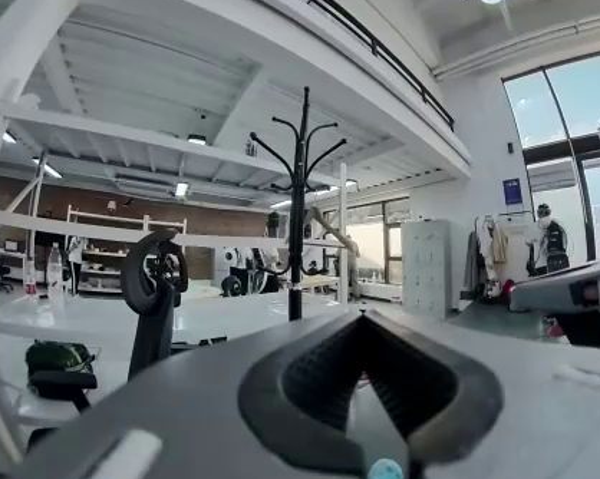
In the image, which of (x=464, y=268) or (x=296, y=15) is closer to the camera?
(x=296, y=15)

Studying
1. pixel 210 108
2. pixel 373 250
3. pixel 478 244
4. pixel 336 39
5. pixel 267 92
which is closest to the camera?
pixel 336 39

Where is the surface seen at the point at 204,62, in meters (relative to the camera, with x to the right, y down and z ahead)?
(-0.891, -1.402, 1.449)

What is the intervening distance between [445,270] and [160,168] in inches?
161.49

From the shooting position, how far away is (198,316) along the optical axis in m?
1.178

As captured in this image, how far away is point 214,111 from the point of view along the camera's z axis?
7.173 feet

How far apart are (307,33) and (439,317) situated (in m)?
4.428

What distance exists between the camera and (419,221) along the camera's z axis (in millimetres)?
3630

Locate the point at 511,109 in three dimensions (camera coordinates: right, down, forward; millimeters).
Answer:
(3696, -2253, 2207)

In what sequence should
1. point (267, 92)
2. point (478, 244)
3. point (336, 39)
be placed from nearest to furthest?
point (336, 39) → point (267, 92) → point (478, 244)

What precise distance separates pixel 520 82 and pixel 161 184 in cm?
771.5

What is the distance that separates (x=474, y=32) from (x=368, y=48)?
3368 mm

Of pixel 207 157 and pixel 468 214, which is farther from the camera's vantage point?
pixel 468 214

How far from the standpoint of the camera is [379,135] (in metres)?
2.501

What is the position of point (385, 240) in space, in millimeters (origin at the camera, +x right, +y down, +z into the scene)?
(2073, 60, 5057)

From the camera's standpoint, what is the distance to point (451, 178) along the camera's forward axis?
328.0 cm

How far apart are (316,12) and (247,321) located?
79.49 inches

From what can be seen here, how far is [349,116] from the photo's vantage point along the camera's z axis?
84.82 inches

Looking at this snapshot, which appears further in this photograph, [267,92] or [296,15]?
[267,92]

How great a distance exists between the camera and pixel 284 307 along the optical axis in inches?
54.90

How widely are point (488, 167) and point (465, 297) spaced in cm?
243.1

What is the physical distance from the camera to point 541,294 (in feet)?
0.382

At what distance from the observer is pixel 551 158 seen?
1.883m
